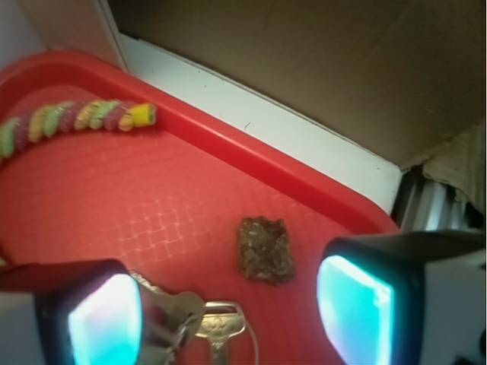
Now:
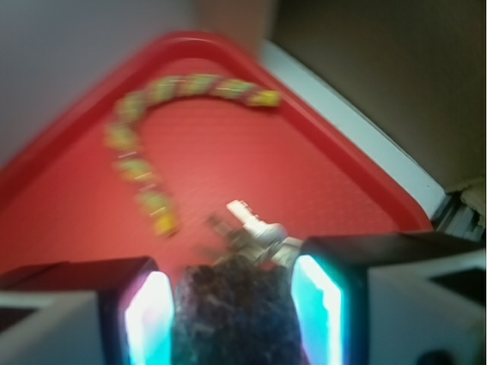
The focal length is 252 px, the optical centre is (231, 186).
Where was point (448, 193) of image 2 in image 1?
[405, 170]
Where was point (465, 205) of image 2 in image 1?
[431, 181]
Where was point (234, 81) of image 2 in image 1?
[95, 104]
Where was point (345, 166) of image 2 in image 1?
[267, 176]
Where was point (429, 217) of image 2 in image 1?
[388, 210]
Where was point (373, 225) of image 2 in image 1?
[322, 241]
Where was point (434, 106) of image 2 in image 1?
[358, 69]
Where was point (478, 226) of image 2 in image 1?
[456, 202]
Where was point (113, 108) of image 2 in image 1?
out of view
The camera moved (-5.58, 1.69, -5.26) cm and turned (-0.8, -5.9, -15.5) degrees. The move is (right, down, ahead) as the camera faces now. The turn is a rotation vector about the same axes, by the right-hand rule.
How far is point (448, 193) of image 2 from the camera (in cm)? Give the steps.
Same point in image 1: (405, 170)
Lens distortion: too large to triangulate
Depth ≈ 21.5 cm
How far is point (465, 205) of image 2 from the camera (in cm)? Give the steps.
Same point in image 1: (431, 181)
Lens distortion: too large to triangulate
Depth ≈ 20.5 cm
